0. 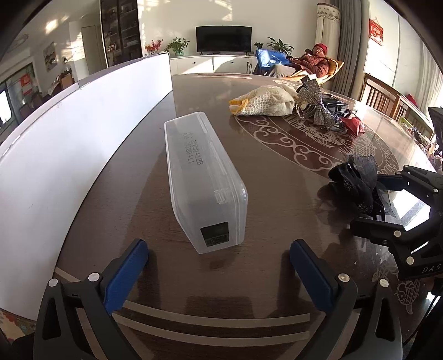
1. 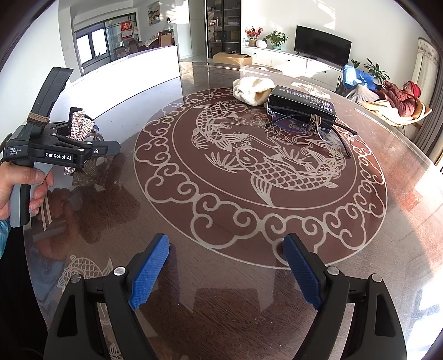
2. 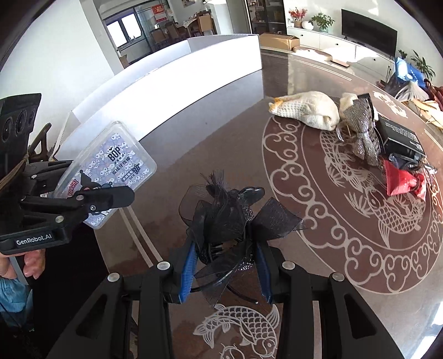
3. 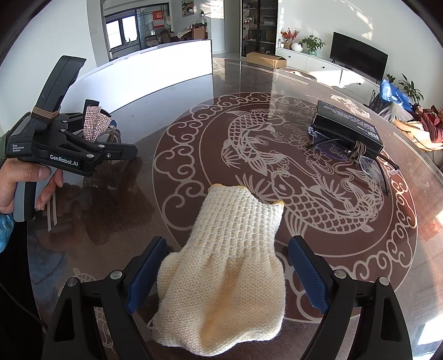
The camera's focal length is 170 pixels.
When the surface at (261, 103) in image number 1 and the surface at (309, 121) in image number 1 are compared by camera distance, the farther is the surface at (261, 103) in image number 1.
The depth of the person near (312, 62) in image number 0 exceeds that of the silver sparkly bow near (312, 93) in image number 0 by 1089 millimetres.
